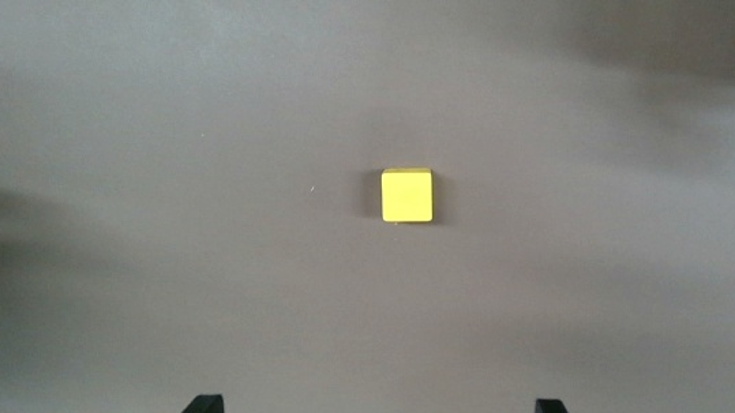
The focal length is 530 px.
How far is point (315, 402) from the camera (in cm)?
62.8
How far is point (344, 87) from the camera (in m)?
0.556
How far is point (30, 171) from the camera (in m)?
0.578
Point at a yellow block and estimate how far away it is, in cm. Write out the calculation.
Pixel: (408, 203)
Edge pixels: (407, 169), (407, 221)
Apparent size = 221 - 169 = 52 px
True size: about 5.2 cm
Distance from the camera = focal length * true size / apparent size = 530 * 5.2 / 52 = 53.0 cm
